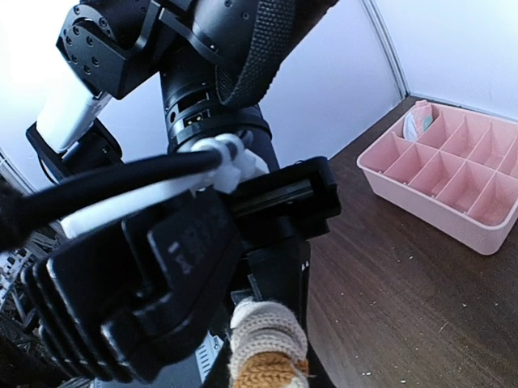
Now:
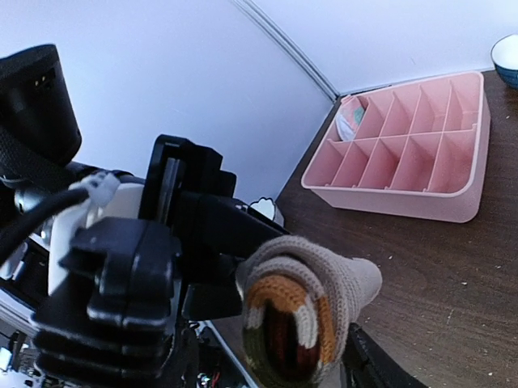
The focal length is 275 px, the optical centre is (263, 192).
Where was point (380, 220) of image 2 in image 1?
[412, 221]
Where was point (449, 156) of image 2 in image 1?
[492, 193]
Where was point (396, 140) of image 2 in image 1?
[453, 159]
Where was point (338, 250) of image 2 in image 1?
[366, 235]
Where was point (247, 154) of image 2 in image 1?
[309, 115]
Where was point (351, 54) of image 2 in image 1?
[437, 63]
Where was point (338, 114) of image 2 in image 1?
[409, 113]
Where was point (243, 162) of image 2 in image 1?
[303, 120]
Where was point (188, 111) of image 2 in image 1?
hidden
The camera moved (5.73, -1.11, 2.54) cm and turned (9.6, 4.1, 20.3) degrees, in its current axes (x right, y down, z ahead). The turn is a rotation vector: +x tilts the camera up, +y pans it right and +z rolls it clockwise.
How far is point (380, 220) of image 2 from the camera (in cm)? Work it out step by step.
Same point in image 1: (412, 221)
Lens distortion: too large to triangulate
Estimated depth: about 42.0 cm
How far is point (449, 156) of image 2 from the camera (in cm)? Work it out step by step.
Same point in image 1: (492, 193)
Lens distortion: too large to triangulate
Estimated depth: about 33.9 cm
